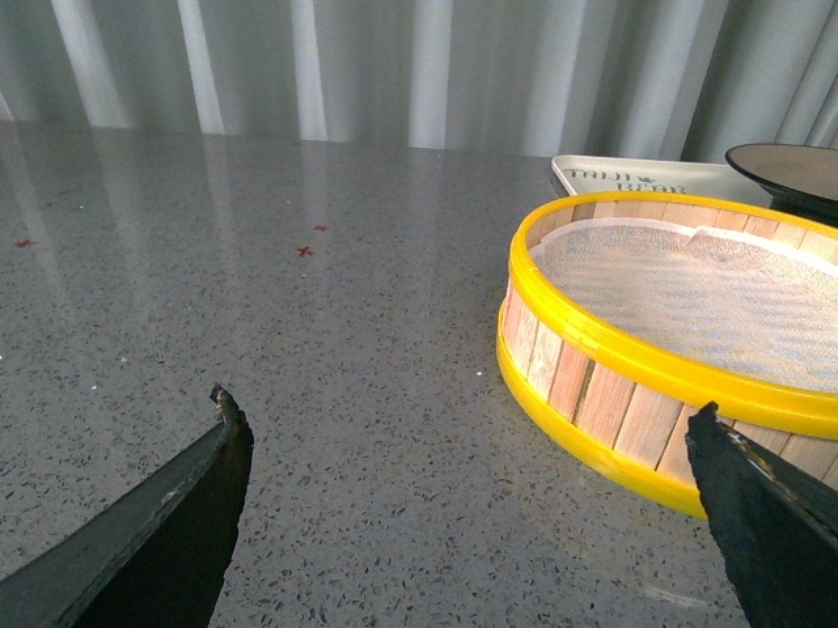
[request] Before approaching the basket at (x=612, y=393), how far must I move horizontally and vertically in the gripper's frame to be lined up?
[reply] Shift 2.8in to the right and 2.6in down.
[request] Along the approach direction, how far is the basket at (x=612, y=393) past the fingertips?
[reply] 3.7in in the pointing direction.
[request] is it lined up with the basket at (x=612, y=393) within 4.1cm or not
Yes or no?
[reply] No.
